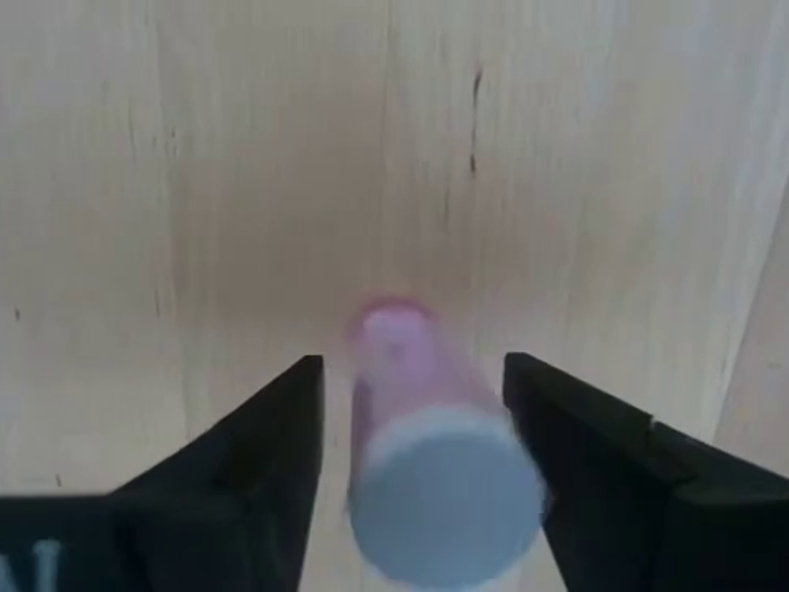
how much distance between gripper fingers and the pink bottle located at (421, 436)
(in mm)
approx 38 mm
